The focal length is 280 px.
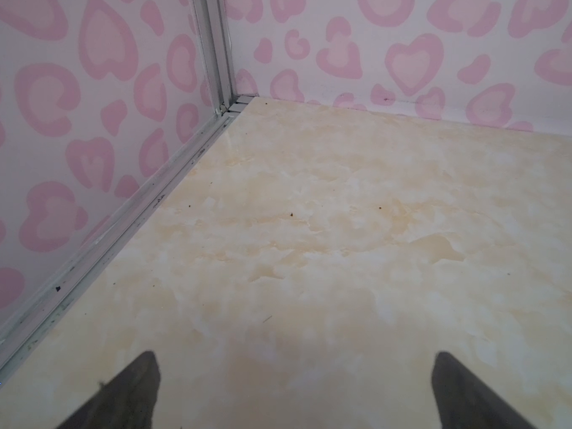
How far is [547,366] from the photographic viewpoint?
0.580 feet

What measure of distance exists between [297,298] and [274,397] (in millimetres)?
63

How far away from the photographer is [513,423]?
0.206 feet

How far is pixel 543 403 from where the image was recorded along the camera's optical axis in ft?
0.538

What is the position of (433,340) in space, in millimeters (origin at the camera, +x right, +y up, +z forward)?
(99, -79, 190)

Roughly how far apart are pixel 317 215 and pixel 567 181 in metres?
0.270

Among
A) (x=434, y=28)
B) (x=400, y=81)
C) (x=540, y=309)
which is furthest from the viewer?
(x=400, y=81)

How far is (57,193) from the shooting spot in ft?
0.927

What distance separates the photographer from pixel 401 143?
349mm

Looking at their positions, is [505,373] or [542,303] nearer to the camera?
[505,373]

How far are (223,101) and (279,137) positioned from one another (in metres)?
0.181

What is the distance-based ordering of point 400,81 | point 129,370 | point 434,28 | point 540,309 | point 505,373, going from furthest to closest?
1. point 400,81
2. point 434,28
3. point 540,309
4. point 505,373
5. point 129,370

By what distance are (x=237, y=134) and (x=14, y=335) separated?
11.28 inches

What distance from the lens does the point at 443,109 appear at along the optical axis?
40.5 centimetres

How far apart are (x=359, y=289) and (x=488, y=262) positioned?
111 mm

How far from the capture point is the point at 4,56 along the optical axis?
0.224 metres

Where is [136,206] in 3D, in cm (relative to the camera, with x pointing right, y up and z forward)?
(-18.6, 1.0, 35.9)

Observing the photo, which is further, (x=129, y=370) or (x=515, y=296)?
(x=515, y=296)

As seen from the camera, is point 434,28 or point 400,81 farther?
point 400,81

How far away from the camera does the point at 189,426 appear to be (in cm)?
16.6

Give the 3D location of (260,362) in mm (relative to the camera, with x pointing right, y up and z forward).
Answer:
(-17, -89, 187)

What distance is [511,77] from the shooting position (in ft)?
1.162

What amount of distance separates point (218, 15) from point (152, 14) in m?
0.108
